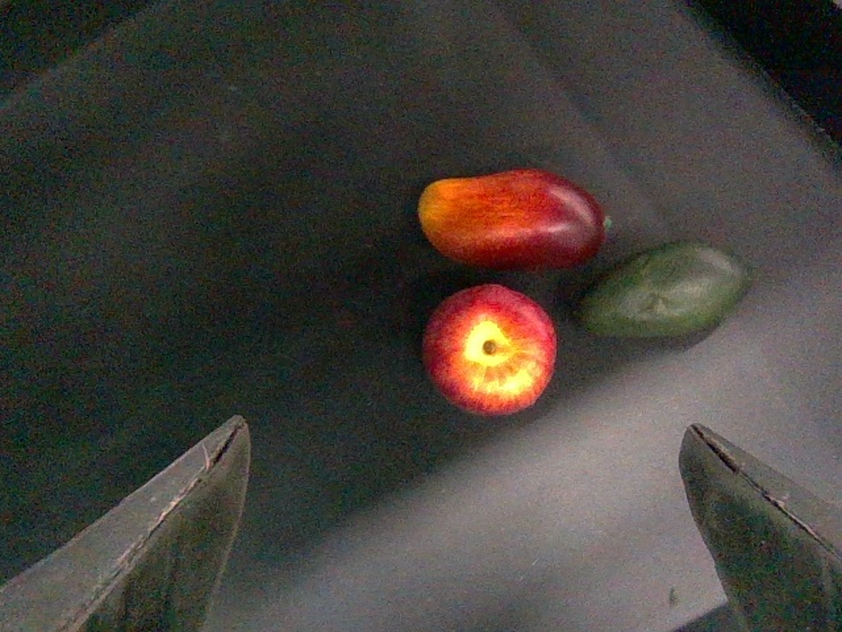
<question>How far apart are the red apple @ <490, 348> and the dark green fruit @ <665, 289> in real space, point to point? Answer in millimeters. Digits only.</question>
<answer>108</answer>
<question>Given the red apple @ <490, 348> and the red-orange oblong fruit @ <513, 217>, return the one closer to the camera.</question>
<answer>red apple</answer>
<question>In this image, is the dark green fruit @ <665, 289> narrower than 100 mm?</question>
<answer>Yes.</answer>
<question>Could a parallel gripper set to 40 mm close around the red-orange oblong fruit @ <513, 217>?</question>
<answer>No.</answer>
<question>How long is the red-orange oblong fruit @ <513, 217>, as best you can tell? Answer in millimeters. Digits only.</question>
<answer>124</answer>
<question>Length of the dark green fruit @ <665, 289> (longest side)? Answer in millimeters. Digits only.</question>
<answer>91</answer>
